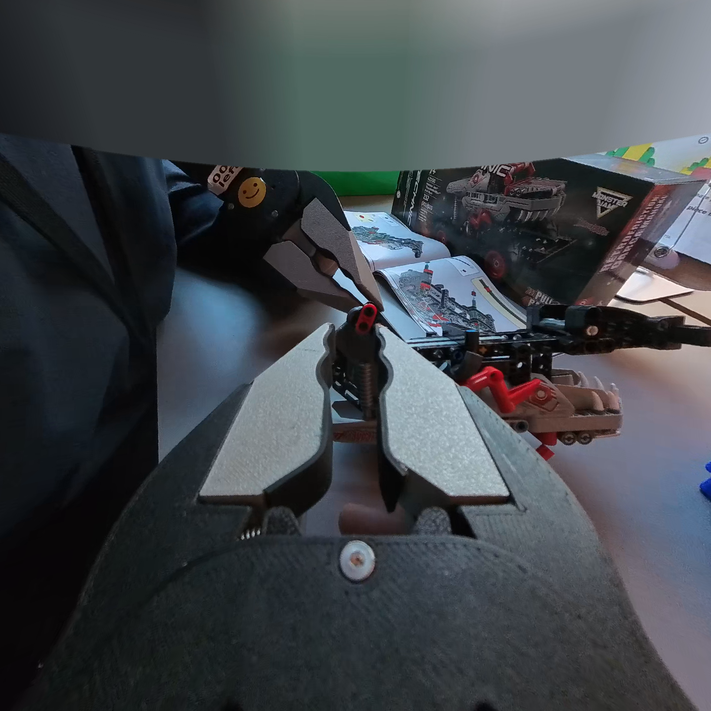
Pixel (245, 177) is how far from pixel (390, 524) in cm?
The distance separating pixel (390, 524) and pixel (245, 177) is roughly 27.2 cm.
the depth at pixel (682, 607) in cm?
From where the picture was taken, pixel (682, 607) is about 15.0 cm away.
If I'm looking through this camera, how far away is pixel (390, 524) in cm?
Pixel (390, 524) lies at roughly 16.3 cm from the camera.
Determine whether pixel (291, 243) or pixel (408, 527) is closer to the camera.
For pixel (291, 243) versus pixel (408, 527), closer to the camera is pixel (408, 527).
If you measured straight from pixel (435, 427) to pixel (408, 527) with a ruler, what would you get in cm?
distance from pixel (435, 427) to pixel (408, 527) is roughly 10.9 cm
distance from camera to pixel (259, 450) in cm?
From where the picture was taken, pixel (259, 450) is about 7.3 cm away.
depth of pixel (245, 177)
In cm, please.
The camera is separated from pixel (245, 177) by 24.3 cm.
